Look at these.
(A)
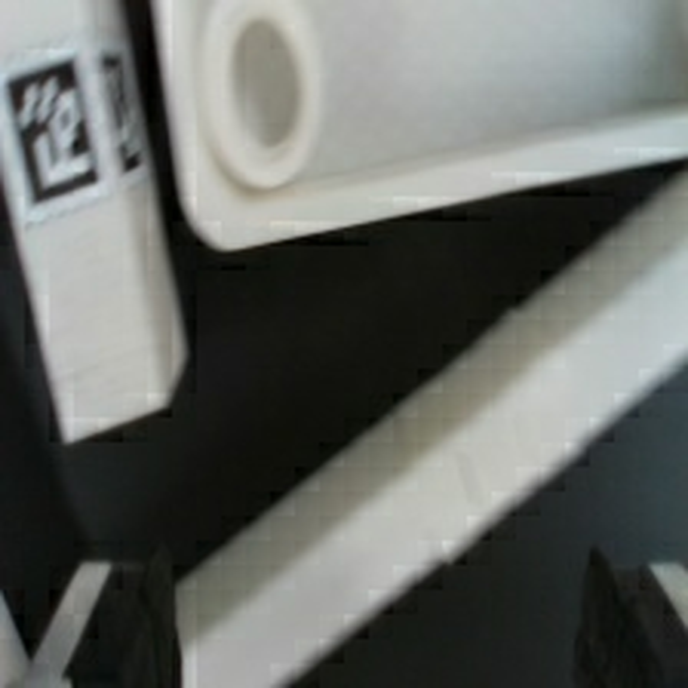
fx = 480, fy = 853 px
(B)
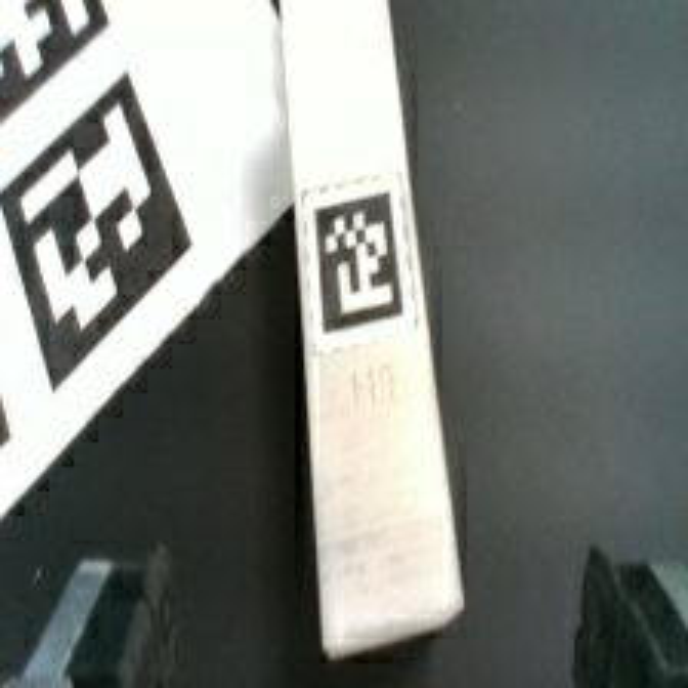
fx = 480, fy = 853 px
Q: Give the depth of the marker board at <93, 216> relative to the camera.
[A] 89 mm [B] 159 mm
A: [B] 159 mm
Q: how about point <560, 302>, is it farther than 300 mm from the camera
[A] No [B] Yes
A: [A] No
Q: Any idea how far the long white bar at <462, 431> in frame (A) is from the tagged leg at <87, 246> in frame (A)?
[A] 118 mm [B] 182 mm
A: [A] 118 mm
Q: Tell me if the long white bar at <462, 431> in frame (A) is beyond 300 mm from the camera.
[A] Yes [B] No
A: [B] No
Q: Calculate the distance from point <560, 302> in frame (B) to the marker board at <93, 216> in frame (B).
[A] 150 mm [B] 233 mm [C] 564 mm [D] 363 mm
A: [A] 150 mm
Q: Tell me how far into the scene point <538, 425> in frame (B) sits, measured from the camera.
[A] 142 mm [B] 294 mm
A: [A] 142 mm
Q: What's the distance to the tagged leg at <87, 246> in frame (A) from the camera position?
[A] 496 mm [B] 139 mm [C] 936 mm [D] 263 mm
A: [B] 139 mm
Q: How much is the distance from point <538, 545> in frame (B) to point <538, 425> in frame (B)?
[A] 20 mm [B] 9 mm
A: [A] 20 mm
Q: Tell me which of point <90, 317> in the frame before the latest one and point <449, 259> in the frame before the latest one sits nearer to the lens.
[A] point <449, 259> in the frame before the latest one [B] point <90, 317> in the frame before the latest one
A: [B] point <90, 317> in the frame before the latest one
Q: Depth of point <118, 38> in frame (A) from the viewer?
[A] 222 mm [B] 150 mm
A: [B] 150 mm
